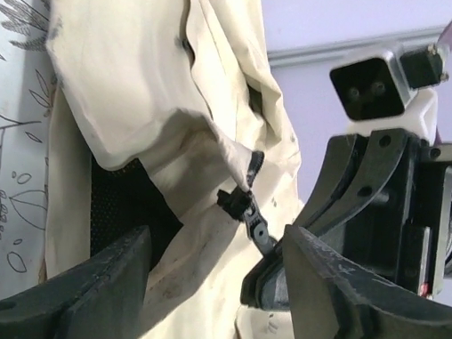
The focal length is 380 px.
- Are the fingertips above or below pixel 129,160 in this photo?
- In the photo, the fingertips are below pixel 129,160.
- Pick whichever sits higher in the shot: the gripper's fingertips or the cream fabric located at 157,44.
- In the shot, the cream fabric located at 157,44 appears higher than the gripper's fingertips.
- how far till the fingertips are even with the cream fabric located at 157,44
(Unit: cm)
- 14.3 cm ahead.
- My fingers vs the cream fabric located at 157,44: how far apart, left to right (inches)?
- 1.7 in left or so.
